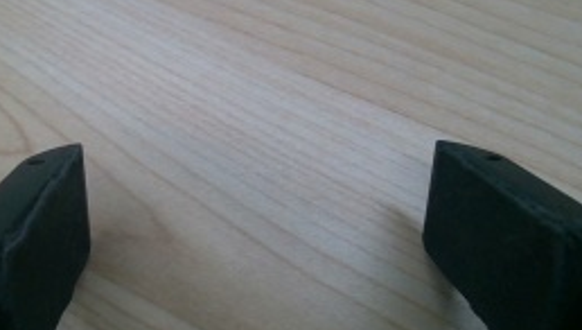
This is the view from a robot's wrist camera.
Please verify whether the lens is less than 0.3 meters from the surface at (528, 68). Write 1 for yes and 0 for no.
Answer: 1
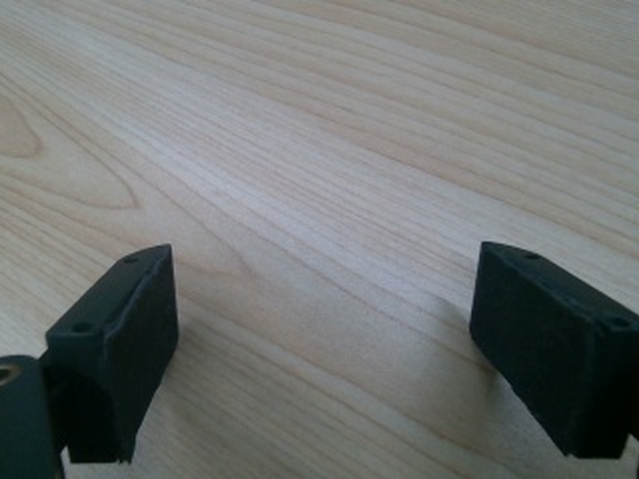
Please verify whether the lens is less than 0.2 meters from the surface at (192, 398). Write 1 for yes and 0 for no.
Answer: 1
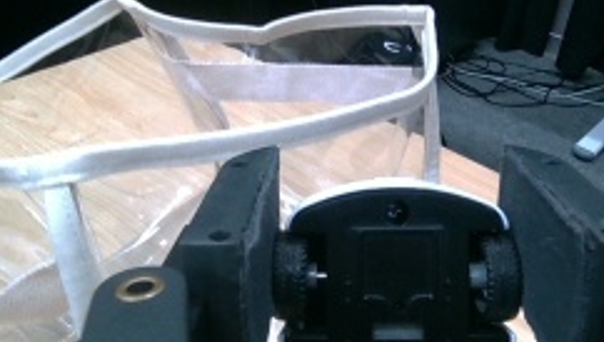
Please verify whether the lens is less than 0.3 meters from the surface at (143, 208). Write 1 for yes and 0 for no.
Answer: 0
